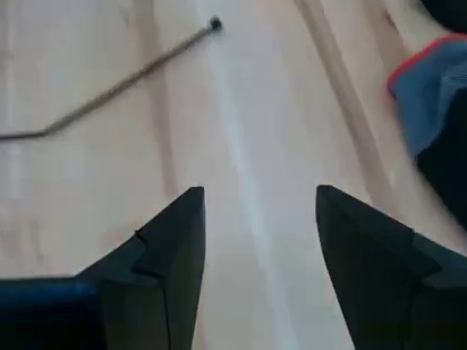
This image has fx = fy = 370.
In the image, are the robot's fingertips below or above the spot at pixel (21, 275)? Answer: Above.
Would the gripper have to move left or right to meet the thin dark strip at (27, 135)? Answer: Left.
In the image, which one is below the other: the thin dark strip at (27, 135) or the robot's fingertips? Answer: The robot's fingertips.
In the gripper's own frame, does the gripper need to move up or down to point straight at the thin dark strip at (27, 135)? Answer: Down.
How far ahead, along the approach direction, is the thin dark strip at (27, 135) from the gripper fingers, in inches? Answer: 4.9 in.
